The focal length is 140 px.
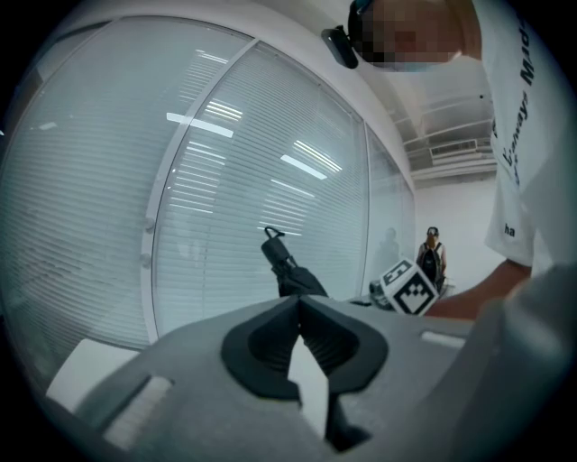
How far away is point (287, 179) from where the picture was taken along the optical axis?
669 mm

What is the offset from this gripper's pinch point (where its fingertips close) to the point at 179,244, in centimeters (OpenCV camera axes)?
(-39.6, -0.4, 29.5)

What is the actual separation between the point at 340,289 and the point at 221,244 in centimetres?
83.7

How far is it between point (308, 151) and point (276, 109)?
0.309 metres

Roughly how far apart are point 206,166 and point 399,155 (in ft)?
9.849

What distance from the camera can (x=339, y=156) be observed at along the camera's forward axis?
0.906m

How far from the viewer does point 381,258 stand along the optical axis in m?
1.295

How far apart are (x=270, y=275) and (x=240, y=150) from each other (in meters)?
0.585

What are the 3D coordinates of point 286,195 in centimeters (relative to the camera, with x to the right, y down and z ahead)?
(-1.7, -17.5, 66.8)

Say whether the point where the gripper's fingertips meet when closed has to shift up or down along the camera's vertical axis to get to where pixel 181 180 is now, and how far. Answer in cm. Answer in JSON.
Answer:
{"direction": "up", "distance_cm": 23.2}

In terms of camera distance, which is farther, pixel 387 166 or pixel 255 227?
pixel 387 166

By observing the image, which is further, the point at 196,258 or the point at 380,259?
the point at 380,259

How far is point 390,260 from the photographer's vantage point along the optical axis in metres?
1.467

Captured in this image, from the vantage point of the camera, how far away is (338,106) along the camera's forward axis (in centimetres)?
94.6

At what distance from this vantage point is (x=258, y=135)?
0.574m

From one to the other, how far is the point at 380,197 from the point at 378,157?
49.1 cm

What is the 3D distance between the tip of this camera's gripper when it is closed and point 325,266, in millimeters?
765

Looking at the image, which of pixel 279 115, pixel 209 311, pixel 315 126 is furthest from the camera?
pixel 315 126

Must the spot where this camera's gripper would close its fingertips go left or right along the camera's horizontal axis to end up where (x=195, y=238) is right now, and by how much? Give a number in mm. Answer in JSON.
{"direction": "left", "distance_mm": 353}

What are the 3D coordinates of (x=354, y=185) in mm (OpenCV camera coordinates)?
(523, -361, 1003)

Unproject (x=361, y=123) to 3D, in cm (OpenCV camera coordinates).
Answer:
(78.4, -116.2, 114.5)

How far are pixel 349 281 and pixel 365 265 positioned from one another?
26.0 cm

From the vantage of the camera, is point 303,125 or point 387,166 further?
point 387,166

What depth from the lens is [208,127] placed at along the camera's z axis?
439mm

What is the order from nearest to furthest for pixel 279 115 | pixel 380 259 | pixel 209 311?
1. pixel 209 311
2. pixel 279 115
3. pixel 380 259

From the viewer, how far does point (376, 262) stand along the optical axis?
1.216m

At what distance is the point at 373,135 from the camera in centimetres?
128.5
